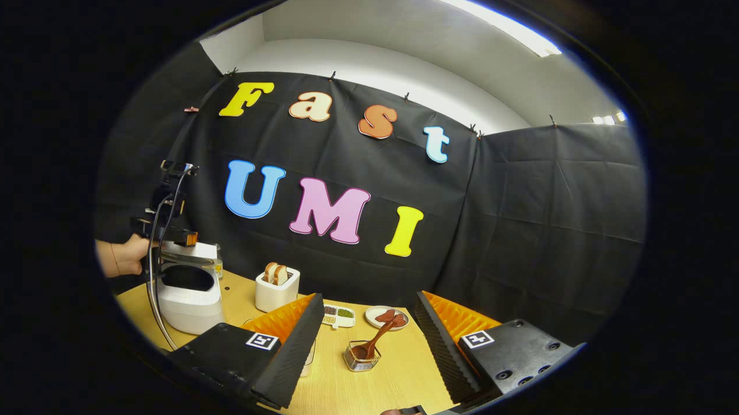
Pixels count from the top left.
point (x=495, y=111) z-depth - 125.8 cm
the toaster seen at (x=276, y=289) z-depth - 52.7 cm
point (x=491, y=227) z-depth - 85.8 cm
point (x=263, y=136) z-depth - 80.5 cm
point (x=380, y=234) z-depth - 95.0 cm
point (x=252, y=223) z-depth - 81.7 cm
